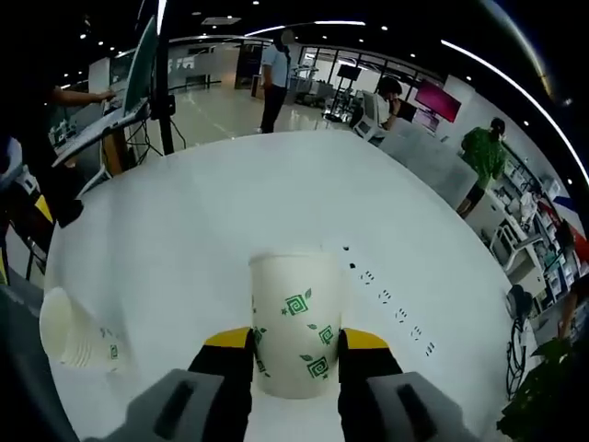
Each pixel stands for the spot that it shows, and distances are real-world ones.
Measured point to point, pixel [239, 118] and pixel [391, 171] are 299.0 centimetres apart.
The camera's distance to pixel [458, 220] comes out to 53.6 centimetres.
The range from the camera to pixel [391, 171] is 61.4 centimetres.
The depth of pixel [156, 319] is 18.2 centimetres.
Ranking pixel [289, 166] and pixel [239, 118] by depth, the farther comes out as pixel [239, 118].
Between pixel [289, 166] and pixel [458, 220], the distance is 64.7 centimetres.
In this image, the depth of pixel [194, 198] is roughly 33.1 centimetres.
